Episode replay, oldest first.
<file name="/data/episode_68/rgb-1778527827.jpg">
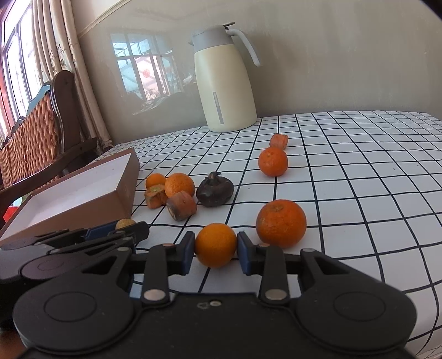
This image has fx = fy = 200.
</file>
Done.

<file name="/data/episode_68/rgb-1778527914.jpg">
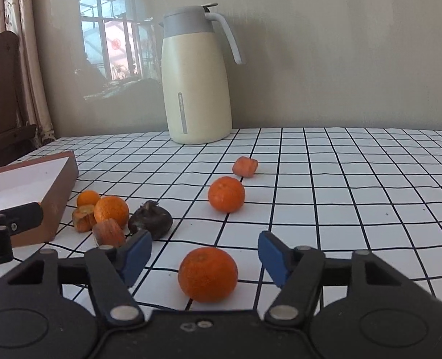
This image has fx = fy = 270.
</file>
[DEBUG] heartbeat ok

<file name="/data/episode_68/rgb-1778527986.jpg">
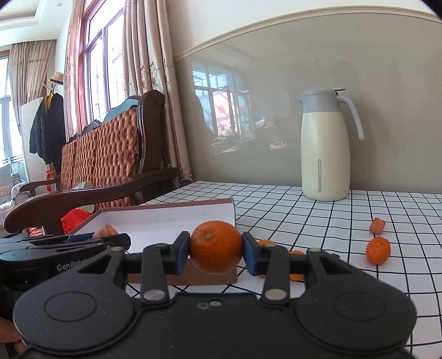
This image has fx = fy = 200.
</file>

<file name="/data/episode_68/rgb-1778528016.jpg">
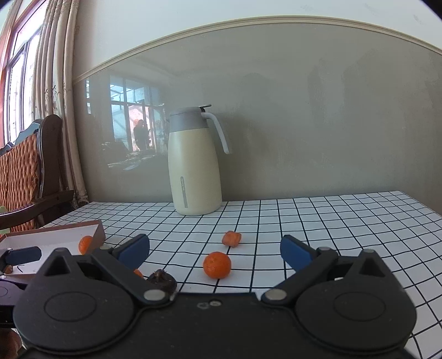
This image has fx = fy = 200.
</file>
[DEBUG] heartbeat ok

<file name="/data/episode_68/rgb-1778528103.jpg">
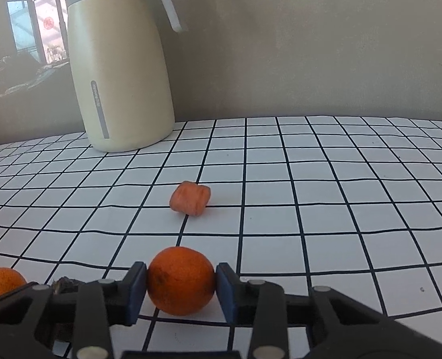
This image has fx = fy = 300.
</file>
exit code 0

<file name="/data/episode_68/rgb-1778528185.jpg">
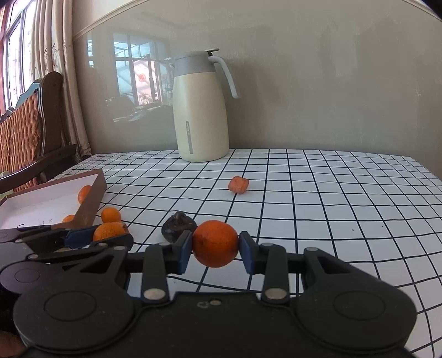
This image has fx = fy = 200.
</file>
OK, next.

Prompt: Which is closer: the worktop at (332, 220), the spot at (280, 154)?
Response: The worktop at (332, 220).

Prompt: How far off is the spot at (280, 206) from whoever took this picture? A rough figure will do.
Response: 293 millimetres.

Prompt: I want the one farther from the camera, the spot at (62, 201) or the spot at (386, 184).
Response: The spot at (62, 201).

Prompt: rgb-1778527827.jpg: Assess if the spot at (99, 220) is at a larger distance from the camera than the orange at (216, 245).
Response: Yes.

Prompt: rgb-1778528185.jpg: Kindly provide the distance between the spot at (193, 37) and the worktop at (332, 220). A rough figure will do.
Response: 574 millimetres.

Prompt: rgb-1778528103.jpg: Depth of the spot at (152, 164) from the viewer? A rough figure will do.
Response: 347 millimetres.

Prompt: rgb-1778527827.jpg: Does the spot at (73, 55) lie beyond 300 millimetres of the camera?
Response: Yes.

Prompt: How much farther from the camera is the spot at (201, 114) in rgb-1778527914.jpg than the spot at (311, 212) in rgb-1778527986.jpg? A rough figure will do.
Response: 85 millimetres.

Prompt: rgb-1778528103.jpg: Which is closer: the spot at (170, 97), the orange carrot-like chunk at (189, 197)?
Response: The orange carrot-like chunk at (189, 197).

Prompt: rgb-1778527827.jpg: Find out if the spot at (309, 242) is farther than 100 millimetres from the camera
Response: Yes.

